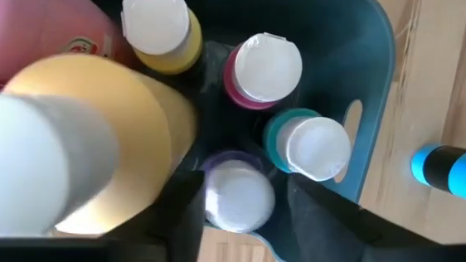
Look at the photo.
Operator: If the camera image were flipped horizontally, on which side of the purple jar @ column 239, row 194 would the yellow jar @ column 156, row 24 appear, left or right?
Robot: Right.
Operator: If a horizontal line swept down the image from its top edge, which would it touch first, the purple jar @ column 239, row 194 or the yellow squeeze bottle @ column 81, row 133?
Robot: The yellow squeeze bottle.
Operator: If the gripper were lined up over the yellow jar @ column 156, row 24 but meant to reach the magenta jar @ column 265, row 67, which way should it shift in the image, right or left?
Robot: Right.
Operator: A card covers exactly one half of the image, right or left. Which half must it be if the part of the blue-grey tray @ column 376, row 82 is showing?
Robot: Left.
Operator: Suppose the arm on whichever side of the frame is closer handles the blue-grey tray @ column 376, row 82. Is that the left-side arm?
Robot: No.
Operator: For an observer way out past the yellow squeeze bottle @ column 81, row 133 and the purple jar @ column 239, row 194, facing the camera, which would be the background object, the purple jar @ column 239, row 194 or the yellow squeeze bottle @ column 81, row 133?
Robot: The yellow squeeze bottle.
